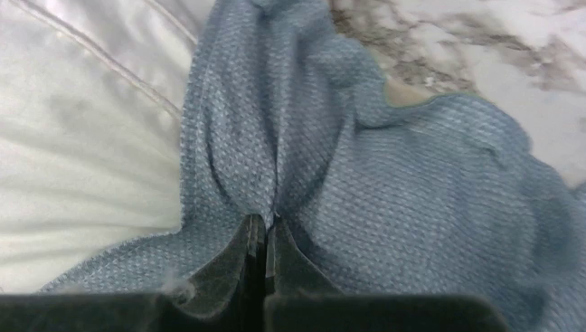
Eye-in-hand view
The distance from the camera to the surface at (x=87, y=105) is 22.3 cm.
The depth of the surface at (x=470, y=14) is 35.4 cm.
For the surface at (x=337, y=201) versus the surface at (x=94, y=4), closer to the camera is the surface at (x=337, y=201).
The z-distance from the camera to the surface at (x=166, y=210) is 22.0 cm.
When the surface at (x=55, y=222) and the surface at (x=229, y=71) are compared by distance to the camera, the closer is the surface at (x=229, y=71).
